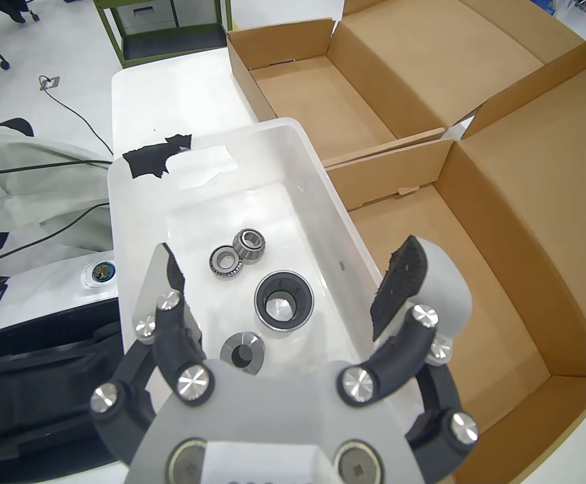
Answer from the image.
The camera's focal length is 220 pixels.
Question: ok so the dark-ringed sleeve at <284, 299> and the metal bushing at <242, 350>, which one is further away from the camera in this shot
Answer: the dark-ringed sleeve

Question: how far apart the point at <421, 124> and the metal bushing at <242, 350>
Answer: roughly 14.6 inches

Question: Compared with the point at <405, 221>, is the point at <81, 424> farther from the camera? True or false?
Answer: true

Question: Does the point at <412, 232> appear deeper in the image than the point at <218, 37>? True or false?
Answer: false

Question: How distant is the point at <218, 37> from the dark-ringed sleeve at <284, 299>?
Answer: roughly 65.1 inches

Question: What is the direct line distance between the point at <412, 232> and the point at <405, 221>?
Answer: roughly 0.7 inches

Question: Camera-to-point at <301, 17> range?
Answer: roughly 66.5 inches

